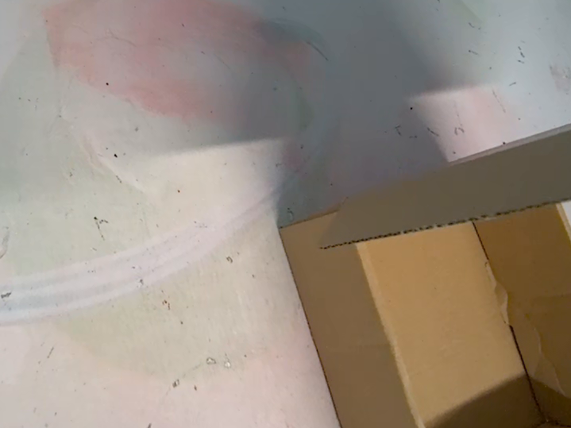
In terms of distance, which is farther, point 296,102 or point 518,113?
point 518,113

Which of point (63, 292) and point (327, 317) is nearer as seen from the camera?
point (63, 292)

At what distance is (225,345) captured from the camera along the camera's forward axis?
10.81 inches

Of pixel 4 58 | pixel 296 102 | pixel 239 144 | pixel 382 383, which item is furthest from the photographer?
pixel 296 102

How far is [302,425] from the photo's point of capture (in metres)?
0.29

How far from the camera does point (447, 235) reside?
0.39 m

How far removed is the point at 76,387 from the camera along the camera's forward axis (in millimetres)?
225

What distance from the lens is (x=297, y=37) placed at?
345 mm

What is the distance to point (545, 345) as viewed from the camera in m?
0.39

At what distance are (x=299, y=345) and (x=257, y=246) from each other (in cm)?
5.2

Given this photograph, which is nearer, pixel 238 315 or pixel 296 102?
pixel 238 315

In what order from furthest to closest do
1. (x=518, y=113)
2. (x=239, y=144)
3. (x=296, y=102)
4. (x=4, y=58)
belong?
(x=518, y=113) → (x=296, y=102) → (x=239, y=144) → (x=4, y=58)

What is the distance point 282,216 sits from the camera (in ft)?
1.02

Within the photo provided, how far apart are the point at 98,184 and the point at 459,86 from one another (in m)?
0.28

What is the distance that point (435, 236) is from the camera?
1.250ft

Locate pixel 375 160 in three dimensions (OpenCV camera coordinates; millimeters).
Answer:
(51, -32, 364)

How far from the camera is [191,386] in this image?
260 mm

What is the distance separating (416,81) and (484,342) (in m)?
0.16

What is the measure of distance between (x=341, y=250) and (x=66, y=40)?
0.550 feet

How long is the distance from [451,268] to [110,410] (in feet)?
0.77

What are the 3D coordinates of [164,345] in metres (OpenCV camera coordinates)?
(-0.059, 0.059, 0.254)

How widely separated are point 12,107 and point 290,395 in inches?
7.63

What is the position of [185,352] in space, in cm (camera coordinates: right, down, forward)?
(-5.0, 6.3, 26.0)
